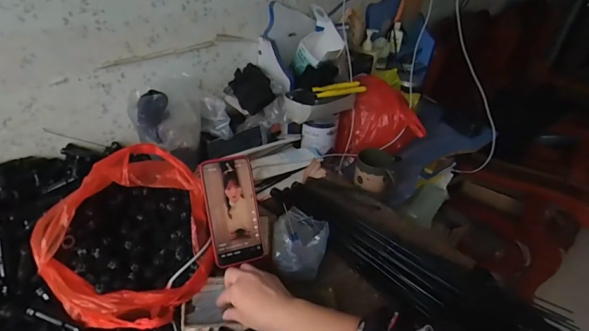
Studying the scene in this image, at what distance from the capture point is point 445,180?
123.3 centimetres

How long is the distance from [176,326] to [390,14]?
1130mm

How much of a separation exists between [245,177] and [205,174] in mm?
61

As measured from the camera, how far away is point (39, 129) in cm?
67.5

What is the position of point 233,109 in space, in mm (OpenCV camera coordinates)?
(-153, -142, 904)

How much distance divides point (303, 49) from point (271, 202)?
42.6cm

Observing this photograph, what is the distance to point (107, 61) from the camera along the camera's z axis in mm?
701

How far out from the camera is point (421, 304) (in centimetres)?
56.5

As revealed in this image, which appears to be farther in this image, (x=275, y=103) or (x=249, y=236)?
(x=275, y=103)

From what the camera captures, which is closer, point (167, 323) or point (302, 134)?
point (167, 323)

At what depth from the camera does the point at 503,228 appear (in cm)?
136.3

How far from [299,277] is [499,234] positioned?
1138 millimetres

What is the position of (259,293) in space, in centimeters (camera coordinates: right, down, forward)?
(-4.4, 16.4, 45.8)

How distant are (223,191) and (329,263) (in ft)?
0.761

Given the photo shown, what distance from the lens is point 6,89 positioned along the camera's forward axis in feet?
2.013

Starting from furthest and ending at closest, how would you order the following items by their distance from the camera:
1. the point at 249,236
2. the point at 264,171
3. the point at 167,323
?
1. the point at 264,171
2. the point at 249,236
3. the point at 167,323

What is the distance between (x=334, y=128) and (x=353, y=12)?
1.245ft

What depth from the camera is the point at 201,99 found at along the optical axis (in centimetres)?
75.0

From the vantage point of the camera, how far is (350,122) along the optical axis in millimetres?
956

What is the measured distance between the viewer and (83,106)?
70.5 centimetres

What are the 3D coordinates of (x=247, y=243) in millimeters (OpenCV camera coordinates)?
(-73, 121, 554)

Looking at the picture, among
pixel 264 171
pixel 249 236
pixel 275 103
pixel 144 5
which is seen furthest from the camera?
pixel 275 103

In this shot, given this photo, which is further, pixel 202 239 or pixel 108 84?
pixel 108 84
